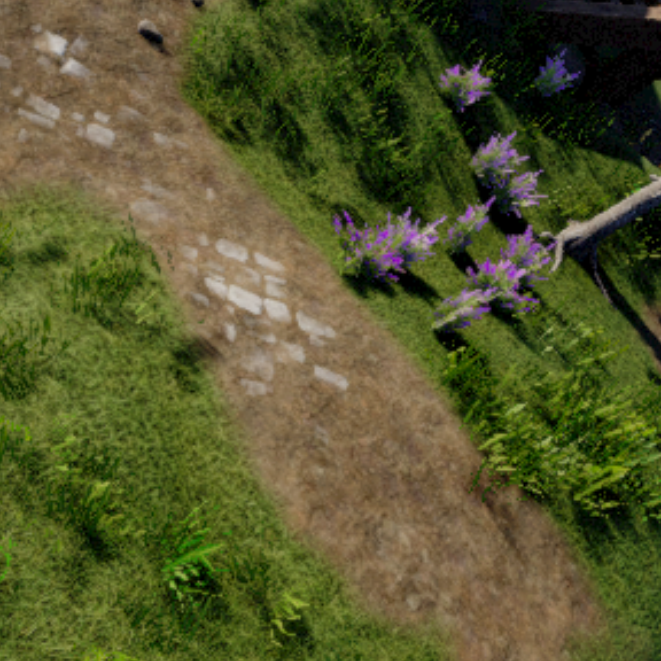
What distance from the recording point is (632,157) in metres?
12.6

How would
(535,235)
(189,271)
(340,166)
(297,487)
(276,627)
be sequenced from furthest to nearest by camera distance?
(535,235), (340,166), (189,271), (297,487), (276,627)

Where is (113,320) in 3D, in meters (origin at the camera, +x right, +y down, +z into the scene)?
(-1.72, -0.08, 5.62)

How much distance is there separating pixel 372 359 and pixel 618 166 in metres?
6.76

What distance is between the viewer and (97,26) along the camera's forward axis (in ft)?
24.8

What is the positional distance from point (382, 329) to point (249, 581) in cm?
310

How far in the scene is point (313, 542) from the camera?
5332 millimetres

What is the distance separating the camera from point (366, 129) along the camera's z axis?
30.5 feet

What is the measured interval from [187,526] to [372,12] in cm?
774

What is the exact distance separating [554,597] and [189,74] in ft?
21.2

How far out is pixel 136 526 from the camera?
4685 millimetres

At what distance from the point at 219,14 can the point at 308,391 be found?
5.10 meters

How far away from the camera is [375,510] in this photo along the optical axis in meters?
5.82

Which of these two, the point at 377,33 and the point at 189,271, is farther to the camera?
the point at 377,33

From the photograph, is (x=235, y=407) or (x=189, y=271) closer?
(x=235, y=407)

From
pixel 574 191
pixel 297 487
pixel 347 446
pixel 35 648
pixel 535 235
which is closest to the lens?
pixel 35 648

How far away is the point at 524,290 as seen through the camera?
29.4 ft

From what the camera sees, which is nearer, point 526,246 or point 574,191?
point 526,246

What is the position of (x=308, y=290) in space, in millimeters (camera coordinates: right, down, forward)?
(-249, -377, 7216)

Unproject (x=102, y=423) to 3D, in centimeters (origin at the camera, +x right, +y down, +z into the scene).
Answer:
(-161, 66, 495)

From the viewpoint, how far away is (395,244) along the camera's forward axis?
25.5ft

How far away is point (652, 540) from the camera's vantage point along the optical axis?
313 inches

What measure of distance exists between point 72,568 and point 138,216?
11.4 feet
